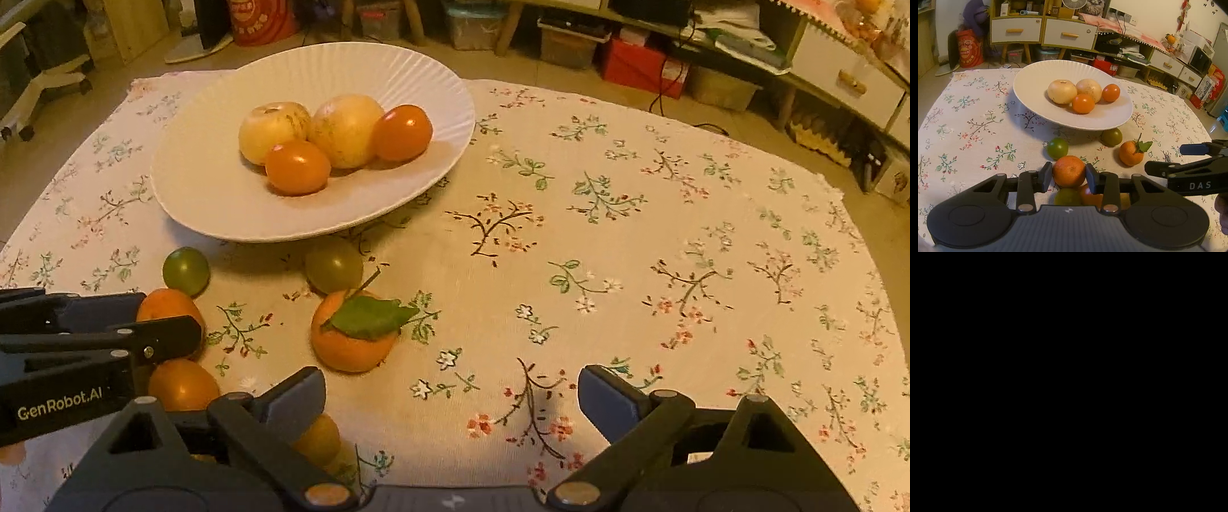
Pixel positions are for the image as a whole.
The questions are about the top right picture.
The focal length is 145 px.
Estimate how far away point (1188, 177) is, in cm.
9.0
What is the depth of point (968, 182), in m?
0.136
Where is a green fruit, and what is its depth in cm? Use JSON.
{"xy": [1057, 148], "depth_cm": 17.5}
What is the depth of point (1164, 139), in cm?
24.7
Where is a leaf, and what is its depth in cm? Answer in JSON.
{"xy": [1145, 146], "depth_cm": 18.4}
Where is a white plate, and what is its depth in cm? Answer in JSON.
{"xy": [1038, 77], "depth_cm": 25.8}
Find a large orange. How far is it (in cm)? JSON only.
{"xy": [1068, 170], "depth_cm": 13.8}
